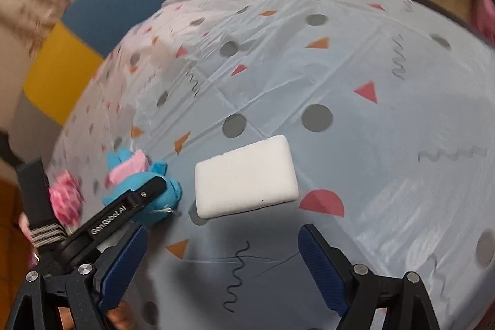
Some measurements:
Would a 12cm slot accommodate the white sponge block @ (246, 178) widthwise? yep
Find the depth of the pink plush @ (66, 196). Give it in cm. The pink plush @ (66, 196) sits about 35.2cm away.
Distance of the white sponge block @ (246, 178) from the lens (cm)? 17.8cm, roughly.
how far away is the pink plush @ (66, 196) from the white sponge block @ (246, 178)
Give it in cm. It's about 39.4cm.
